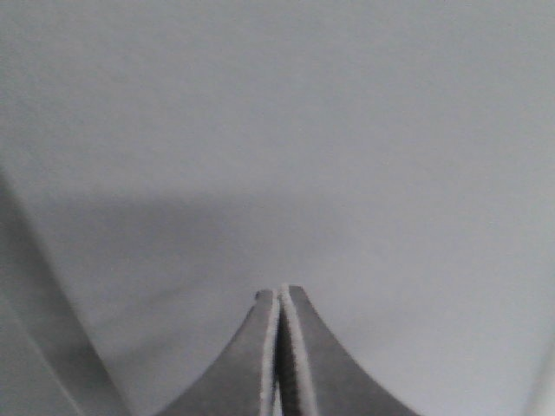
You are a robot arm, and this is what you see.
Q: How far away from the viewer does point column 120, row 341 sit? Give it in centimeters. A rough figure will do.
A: 16
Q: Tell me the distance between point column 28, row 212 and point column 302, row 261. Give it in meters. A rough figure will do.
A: 0.10
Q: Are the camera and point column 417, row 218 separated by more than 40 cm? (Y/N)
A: N
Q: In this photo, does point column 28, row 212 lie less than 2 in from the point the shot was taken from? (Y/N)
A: N
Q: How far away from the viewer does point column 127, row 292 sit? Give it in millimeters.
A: 153
